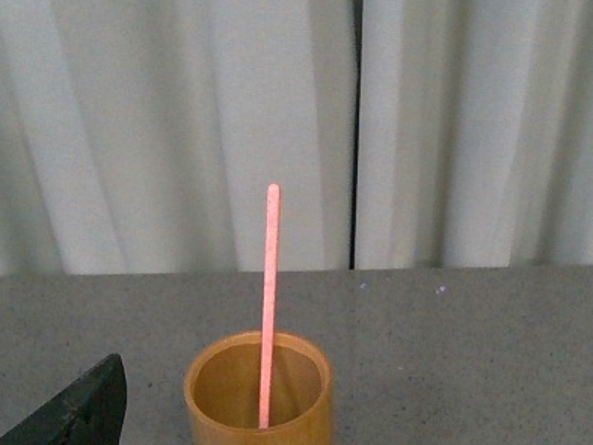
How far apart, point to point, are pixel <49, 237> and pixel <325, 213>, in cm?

32.1 cm

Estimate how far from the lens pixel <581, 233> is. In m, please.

0.669 m

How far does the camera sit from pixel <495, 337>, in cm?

55.1 cm

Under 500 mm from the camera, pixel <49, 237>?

no

